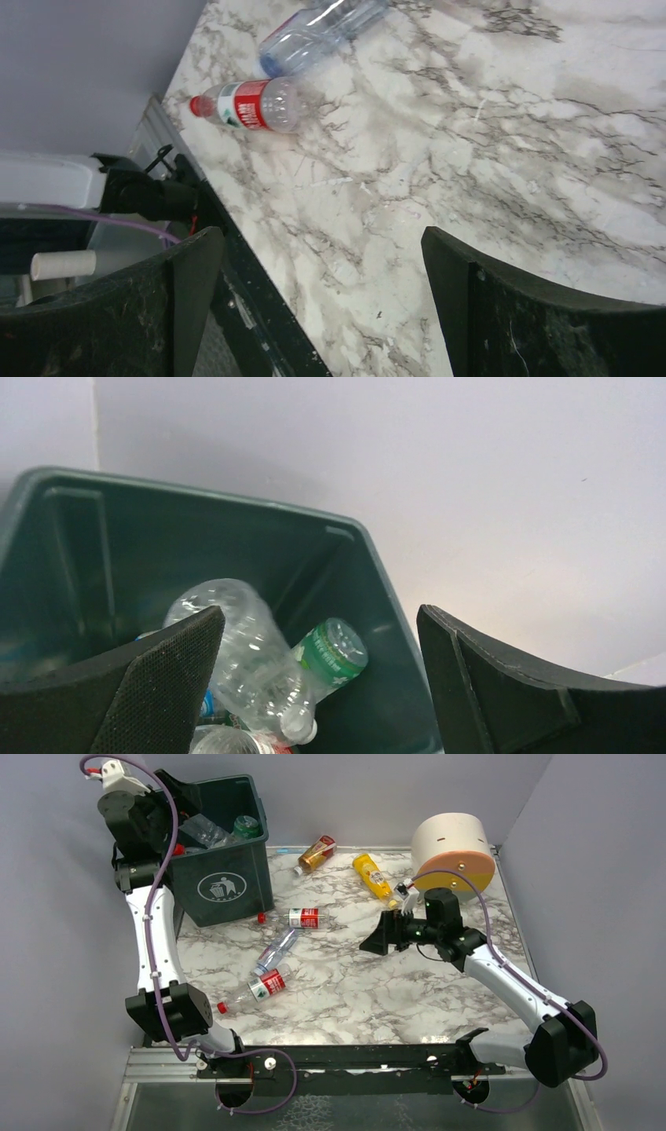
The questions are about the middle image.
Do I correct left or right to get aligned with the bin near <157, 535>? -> left
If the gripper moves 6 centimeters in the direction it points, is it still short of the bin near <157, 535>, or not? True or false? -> true
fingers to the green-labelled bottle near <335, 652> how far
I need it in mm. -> 188 millimeters
